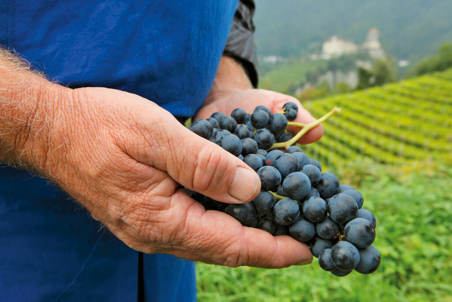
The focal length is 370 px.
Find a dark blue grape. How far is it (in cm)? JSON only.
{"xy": [359, 232], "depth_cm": 20.2}
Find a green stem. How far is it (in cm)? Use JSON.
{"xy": [305, 129], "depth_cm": 27.5}
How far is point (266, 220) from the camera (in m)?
0.224
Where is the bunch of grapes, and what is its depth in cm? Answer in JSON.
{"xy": [294, 189], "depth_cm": 21.0}
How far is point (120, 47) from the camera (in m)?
0.226
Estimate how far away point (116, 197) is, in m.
0.205
